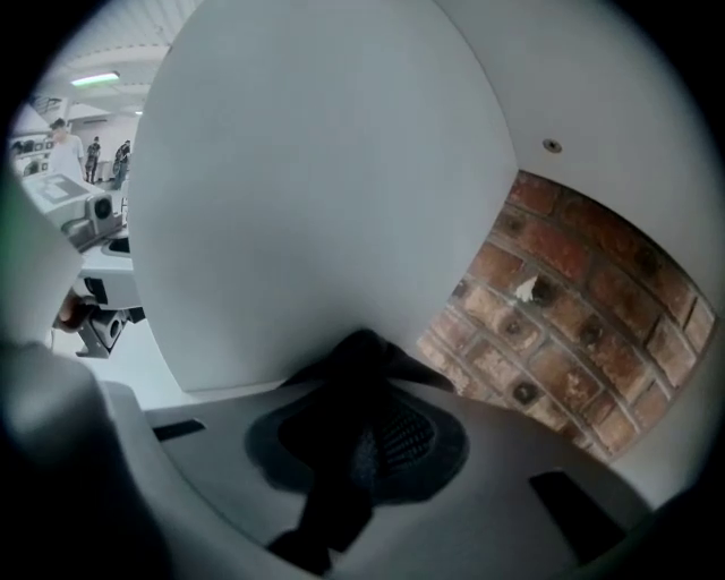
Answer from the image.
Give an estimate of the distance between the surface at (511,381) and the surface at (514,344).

Approximately 53 mm.

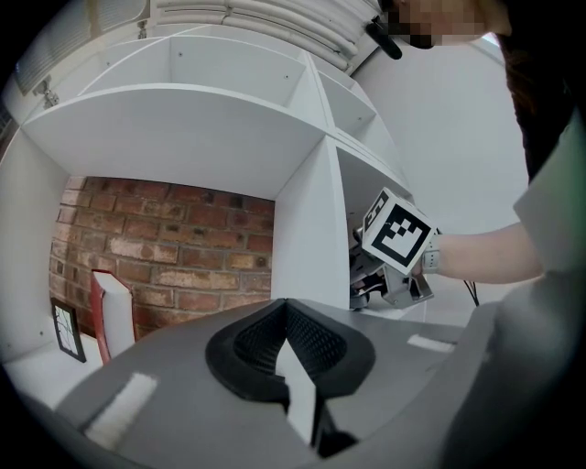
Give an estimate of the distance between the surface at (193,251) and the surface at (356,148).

Approximately 431 mm.

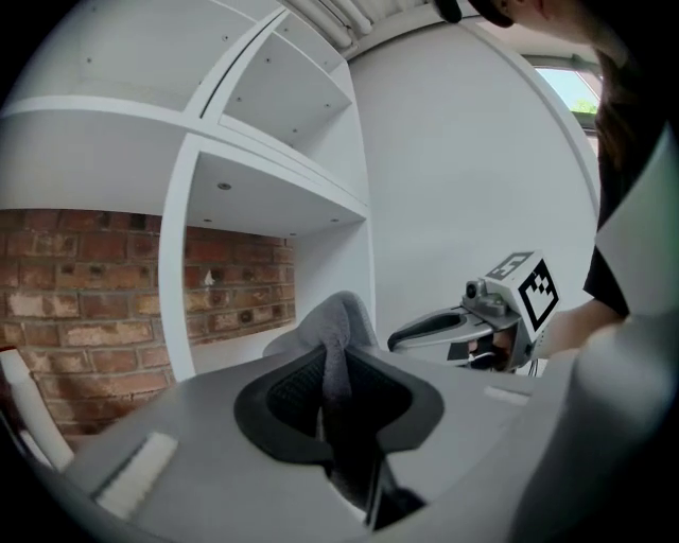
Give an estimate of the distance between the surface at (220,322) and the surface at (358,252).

Approximately 375 mm.

